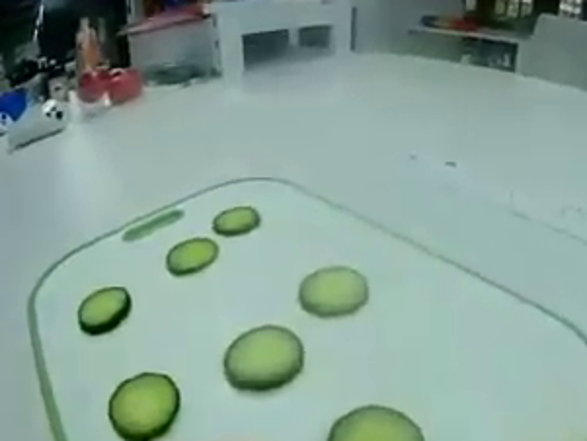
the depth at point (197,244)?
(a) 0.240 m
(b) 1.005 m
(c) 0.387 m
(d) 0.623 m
(a) 0.240 m
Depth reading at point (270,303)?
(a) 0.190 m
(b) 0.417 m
(a) 0.190 m
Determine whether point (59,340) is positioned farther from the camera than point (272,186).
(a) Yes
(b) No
(b) No
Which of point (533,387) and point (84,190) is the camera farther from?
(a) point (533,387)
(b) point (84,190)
(b) point (84,190)
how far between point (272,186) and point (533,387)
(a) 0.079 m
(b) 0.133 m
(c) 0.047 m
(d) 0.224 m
(d) 0.224 m
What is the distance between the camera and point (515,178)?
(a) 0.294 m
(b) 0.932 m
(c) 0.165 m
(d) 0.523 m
(a) 0.294 m
